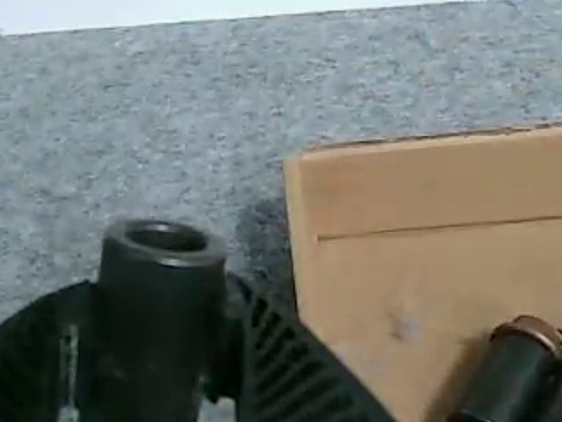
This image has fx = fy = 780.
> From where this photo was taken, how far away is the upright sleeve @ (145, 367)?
Looks like 11.9 centimeters.
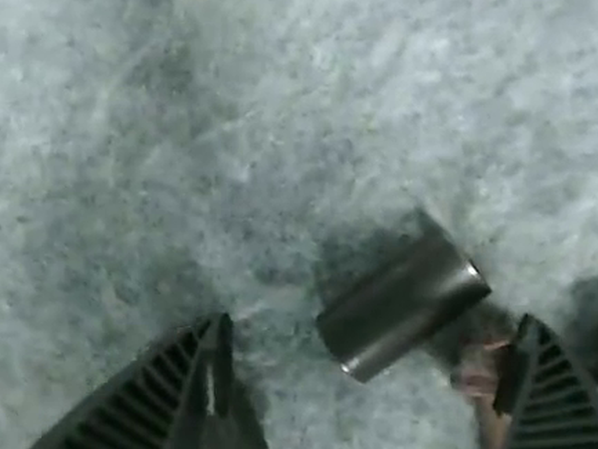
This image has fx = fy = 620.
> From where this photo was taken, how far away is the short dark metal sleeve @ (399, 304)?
Looks like 12.5 centimeters.
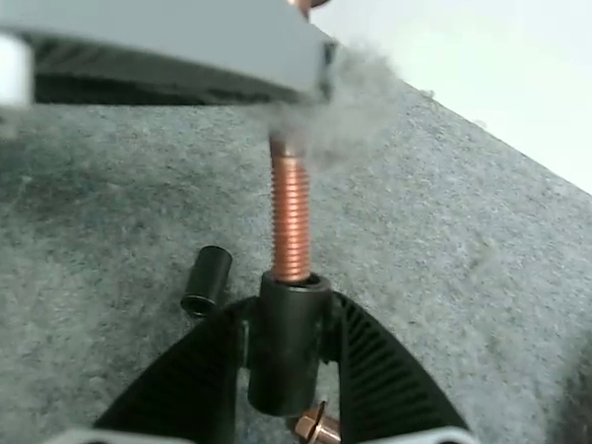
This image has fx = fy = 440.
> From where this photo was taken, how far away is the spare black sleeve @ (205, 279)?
Looks like 21.3 centimeters.
